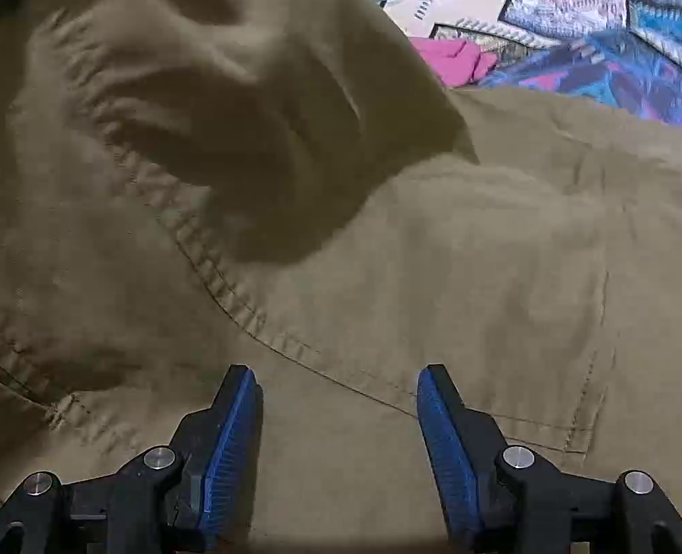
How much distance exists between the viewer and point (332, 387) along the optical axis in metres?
0.129

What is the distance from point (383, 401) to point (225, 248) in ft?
0.239

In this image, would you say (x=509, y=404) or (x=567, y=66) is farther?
(x=567, y=66)

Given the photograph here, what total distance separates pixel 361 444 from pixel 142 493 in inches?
2.64

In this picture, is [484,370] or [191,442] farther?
[484,370]

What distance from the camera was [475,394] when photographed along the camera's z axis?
4.81 inches

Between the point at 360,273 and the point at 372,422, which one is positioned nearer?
the point at 372,422

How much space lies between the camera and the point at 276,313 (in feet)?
0.467

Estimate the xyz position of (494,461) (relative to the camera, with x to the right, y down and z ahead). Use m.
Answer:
(0.031, 0.037, 0.074)

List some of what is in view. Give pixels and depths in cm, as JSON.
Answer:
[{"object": "pants", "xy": [515, 302], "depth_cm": 13.8}]

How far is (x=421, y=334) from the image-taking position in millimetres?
135

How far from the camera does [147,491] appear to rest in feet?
0.210

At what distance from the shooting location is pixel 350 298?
144 millimetres

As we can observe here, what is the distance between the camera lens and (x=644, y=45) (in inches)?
9.53

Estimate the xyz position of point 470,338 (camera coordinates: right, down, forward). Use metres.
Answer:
(0.042, 0.020, 0.133)

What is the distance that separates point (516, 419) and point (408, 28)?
1.656 ft

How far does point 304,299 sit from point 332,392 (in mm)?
34

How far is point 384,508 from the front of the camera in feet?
0.339
